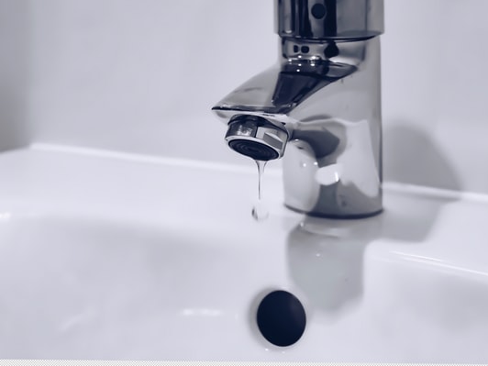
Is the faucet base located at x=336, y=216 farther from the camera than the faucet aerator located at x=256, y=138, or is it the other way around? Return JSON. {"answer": "faucet base"}
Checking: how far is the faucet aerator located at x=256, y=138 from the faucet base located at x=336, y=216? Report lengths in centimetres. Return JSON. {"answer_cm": 9.0}
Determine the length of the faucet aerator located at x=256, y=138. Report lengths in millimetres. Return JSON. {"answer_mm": 26}
